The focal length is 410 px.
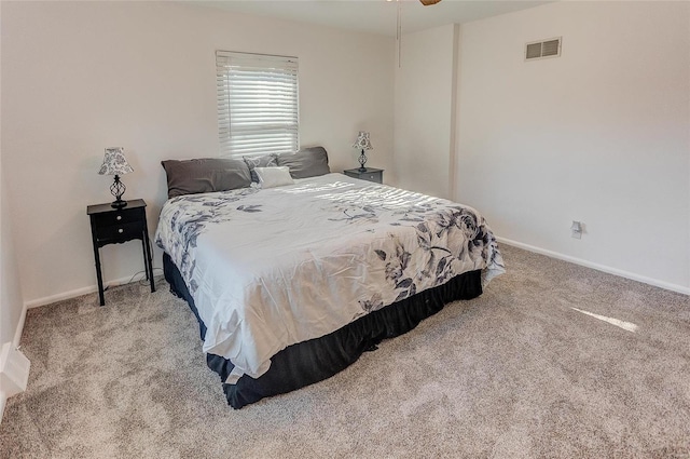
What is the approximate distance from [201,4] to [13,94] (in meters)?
1.54

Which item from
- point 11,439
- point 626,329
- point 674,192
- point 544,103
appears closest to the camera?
point 11,439

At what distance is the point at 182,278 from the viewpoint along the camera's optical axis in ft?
9.11

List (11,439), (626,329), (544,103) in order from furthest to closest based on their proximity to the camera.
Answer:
(544,103), (626,329), (11,439)

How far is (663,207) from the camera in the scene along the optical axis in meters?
3.14

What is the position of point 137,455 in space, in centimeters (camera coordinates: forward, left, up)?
(169, 85, -92)

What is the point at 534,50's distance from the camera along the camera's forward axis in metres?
3.74

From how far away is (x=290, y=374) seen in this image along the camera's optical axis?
2.07m

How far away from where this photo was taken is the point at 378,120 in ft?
16.5

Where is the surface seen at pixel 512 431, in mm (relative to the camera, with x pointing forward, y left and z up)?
(1789, -724, -871)

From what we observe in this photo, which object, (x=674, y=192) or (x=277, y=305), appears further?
(x=674, y=192)

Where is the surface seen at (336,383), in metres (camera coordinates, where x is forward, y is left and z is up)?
(2.13, 0.04, -0.79)

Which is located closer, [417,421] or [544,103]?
[417,421]

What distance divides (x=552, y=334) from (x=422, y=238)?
3.29ft

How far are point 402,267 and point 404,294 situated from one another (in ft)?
0.55

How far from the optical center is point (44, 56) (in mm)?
2863

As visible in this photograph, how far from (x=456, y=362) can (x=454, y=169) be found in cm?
286

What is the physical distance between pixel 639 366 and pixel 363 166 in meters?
3.31

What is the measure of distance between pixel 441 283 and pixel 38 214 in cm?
291

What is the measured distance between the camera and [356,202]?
121 inches

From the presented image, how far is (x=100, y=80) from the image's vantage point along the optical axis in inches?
122

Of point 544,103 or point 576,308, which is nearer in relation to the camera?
point 576,308

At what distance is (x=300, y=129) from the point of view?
14.1ft
